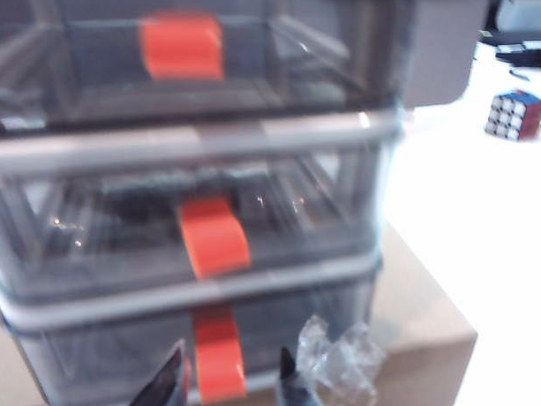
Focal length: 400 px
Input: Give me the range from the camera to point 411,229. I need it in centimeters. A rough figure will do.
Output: Close to 43 cm.
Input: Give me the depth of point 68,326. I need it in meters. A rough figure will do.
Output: 0.14 m, roughly.
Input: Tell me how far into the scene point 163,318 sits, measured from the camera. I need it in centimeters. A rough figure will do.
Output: Somewhere near 15 cm.
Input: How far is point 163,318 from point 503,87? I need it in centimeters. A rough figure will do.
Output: Close to 100 cm.
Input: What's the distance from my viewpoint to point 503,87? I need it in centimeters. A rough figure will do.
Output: Depth: 91 cm.
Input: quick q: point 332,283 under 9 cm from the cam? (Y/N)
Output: N.
